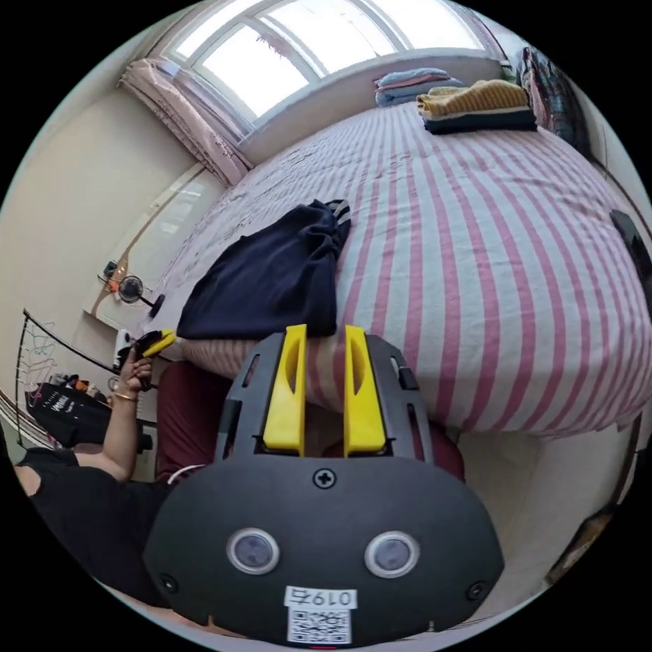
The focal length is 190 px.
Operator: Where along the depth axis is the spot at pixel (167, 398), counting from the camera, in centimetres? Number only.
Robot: 47.2
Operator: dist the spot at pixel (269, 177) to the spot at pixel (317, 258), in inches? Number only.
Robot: 50.9
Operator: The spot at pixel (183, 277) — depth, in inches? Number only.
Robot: 39.9
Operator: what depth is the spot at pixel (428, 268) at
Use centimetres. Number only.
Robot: 21.0
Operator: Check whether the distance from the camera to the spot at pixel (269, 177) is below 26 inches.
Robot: No.
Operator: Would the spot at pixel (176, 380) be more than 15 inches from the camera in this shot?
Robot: Yes.
